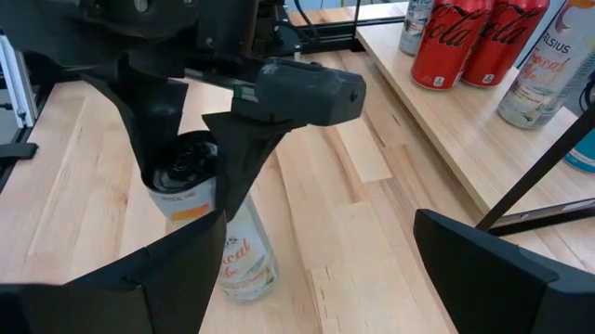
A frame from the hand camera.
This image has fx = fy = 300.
Query: Should a centred tool travel away from or towards the left side of the frame to grab the red can at 459,17?
Result: away from
Query: Is the red can at 459,17 in the direction the gripper goes when it moves right in the camera image?
Result: yes
Query: If something struck the blue can at 579,158 on its right as seen in the photo, would the blue can at 579,158 move toward the edge or the middle of the frame?
Result: the middle
Query: Scanning upward from the bottom edge of the image, which of the red can at 459,17 or the blue can at 579,158 do you hit first?
Result: the blue can
